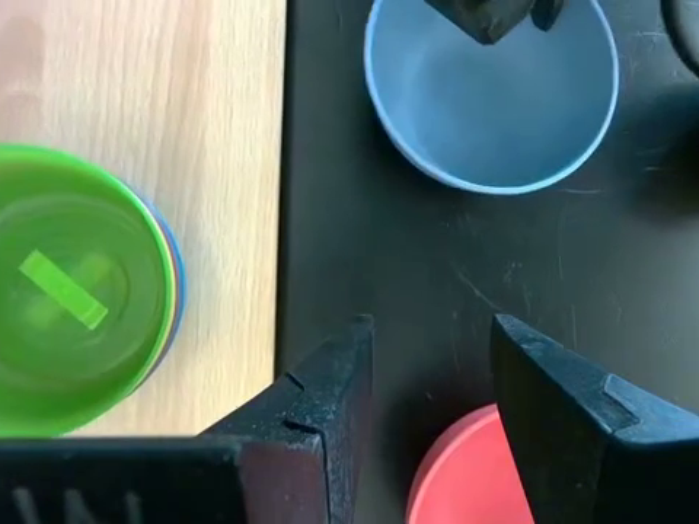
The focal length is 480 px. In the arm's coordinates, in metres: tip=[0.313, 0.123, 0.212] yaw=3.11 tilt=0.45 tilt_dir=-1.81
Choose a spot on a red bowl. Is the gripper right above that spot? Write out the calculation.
Red bowl: at (466, 492)
Spot straight below the gripper: (382, 313)
Offset right in the picture ≈ 0.056 m
Offset up in the picture ≈ -0.116 m
Picture right, in the arm's axes = (cos(yaw), sin(yaw)) = (cos(3.11), sin(3.11)) = (-1.000, 0.032)
Picture up, in the arm's axes = (-sin(yaw), cos(yaw)) = (-0.032, -1.000)
Move = offset right × picture right + offset up × picture up = 0.056 × (-1.000, 0.032) + (-0.116) × (-0.032, -1.000) = (-0.052, 0.118) m
Goal = tip + move = (0.313, 0.123) + (-0.052, 0.118) = (0.261, 0.241) m
Length of the move = √((-0.052)² + 0.118²) = 0.129 m
Lined up (within 0.02 m)? 0.129 ≥ 0.02, so no
